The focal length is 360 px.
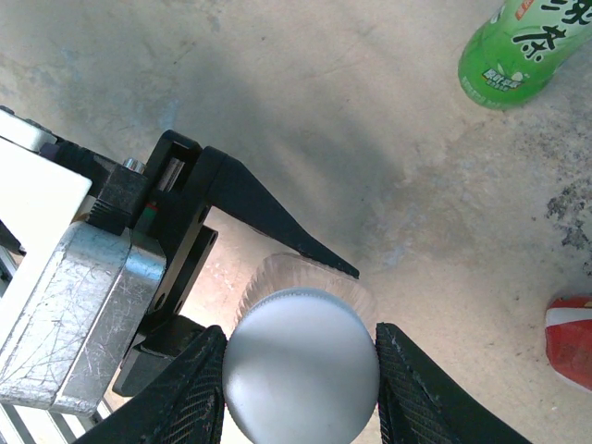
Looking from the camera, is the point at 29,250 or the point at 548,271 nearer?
the point at 29,250

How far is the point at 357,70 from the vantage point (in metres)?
0.313

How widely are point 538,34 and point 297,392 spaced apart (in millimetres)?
246

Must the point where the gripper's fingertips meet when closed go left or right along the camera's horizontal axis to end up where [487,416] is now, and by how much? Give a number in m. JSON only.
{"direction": "right", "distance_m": 0.027}

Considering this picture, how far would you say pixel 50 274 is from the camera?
0.076 m

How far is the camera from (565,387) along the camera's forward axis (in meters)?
0.272

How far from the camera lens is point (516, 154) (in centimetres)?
29.6

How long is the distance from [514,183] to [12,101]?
450 mm

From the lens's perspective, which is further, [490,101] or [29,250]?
[490,101]

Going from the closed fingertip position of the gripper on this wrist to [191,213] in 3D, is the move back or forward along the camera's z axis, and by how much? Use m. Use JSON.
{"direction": "forward", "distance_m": 0.047}

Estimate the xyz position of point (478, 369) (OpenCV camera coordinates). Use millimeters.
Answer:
(141, 116, 278)

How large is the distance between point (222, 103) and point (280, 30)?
0.275 feet

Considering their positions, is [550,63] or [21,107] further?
[21,107]

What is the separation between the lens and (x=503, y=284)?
0.284 m

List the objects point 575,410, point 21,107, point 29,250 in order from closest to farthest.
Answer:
1. point 29,250
2. point 575,410
3. point 21,107

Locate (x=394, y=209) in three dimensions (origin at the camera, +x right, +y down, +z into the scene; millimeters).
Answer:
(81, -9, 297)

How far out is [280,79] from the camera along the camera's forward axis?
0.317 m

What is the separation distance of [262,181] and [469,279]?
18.6cm

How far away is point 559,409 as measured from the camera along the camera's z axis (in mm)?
270

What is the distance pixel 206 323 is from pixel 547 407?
27.0 cm

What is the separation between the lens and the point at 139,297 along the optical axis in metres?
0.083

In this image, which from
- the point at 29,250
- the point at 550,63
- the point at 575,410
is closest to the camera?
the point at 29,250

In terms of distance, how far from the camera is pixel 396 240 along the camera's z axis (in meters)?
0.294

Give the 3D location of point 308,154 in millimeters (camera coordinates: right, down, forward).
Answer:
(10, -56, 307)

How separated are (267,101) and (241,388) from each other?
0.271 metres

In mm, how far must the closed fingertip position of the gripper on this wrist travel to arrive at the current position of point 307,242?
62

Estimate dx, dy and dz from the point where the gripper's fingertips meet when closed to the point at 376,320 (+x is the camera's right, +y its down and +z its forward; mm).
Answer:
(62, 47, 190)
